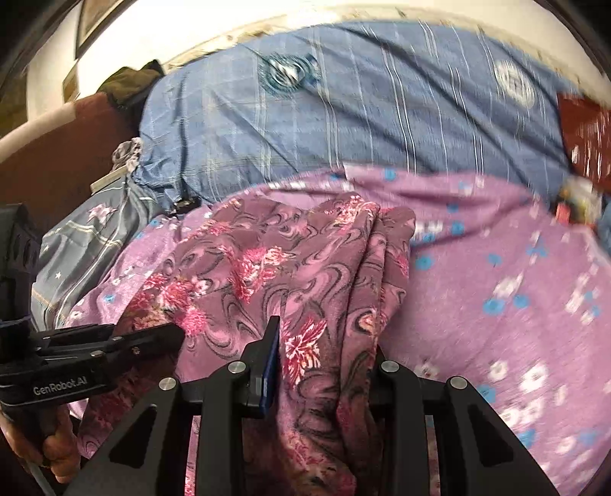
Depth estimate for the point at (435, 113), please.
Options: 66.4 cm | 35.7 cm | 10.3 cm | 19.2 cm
35.7 cm
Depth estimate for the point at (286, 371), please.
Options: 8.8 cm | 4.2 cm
8.8 cm
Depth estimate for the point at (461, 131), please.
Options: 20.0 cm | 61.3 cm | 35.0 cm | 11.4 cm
35.0 cm
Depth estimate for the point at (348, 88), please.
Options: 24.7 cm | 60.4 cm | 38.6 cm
38.6 cm
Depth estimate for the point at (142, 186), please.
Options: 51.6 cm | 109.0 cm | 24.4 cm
51.6 cm
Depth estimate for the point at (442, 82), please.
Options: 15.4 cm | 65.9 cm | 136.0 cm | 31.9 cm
31.9 cm
